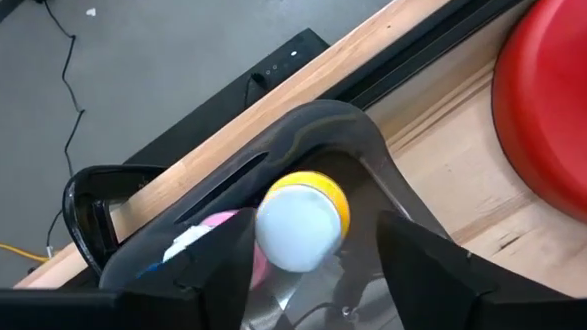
depth from camera for the yellow paint bottle seen at [301, 220]
I need it in cm. Just the number.
Answer: 9.3
depth from camera for pixel [185, 257]
I need it in cm. Just the number.
Answer: 7.1
depth from camera for pixel [438, 29]
I need it in cm. Just the number.
Answer: 17.2
depth from camera for pixel [150, 16]
I need it in cm. Just the number.
Answer: 118.6
depth from camera for pixel [1, 285]
I need it in cm. Just the number.
Answer: 126.5
depth from camera for pixel [400, 290]
I need it in cm. Just the number.
Answer: 8.7
Straight-line distance, the yellow paint bottle seen at [301, 220] to pixel [558, 30]? I need it in cm. Just the number.
Answer: 15.8
Work out how far pixel [427, 245] is from the camera's viewpoint. I need it in cm. Just the number.
Answer: 7.8
